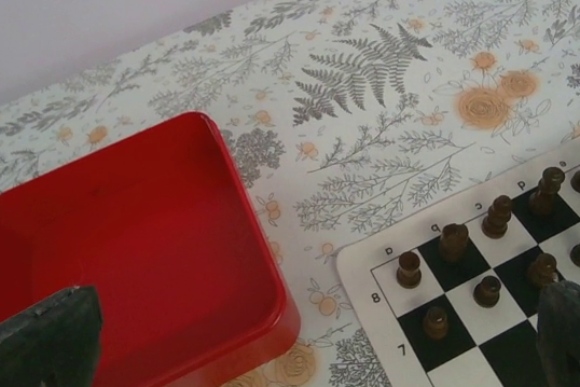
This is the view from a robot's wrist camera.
From the wrist camera, does the red plastic tray seen at (129, 251) show up left or right of the gripper? Reply in plain English.
In this image, the red plastic tray seen at (129, 251) sits on the gripper's left.
What's the approach-axis offset to the red plastic tray seen at (129, 251) from the fingertips? No need to be exact. Reply in plain English.
Along the gripper's pointing direction, the red plastic tray seen at (129, 251) lies ahead of the fingertips by 222 mm.
